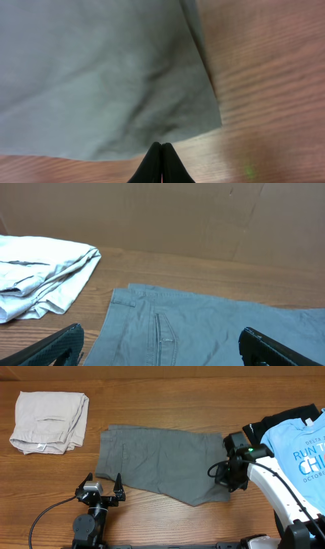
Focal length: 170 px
the beige shorts at pixel [41, 284] lateral side	left
the grey shorts at pixel [203, 330] left or right of hand	right
the slit pocket at pixel [163, 330] camera range	0.31 m
